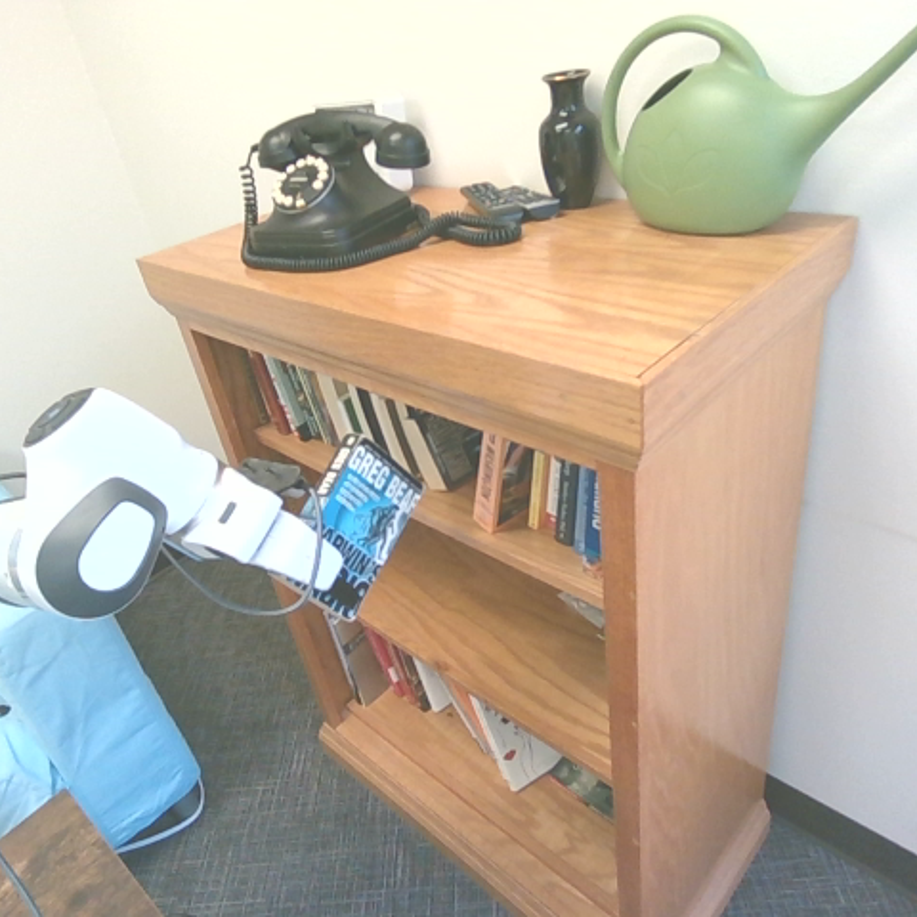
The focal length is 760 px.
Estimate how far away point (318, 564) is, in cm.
66.1
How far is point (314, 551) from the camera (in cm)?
65.9
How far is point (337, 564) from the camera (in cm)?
67.5
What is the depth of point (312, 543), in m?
0.658
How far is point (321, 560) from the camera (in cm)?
66.4
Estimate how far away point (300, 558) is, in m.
0.651
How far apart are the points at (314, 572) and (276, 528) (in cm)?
5.1
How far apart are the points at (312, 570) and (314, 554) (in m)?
0.013
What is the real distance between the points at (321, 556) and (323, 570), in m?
0.012
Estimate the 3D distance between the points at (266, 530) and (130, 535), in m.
0.106
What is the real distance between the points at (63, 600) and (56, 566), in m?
0.027
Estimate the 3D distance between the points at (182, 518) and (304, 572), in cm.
11.2
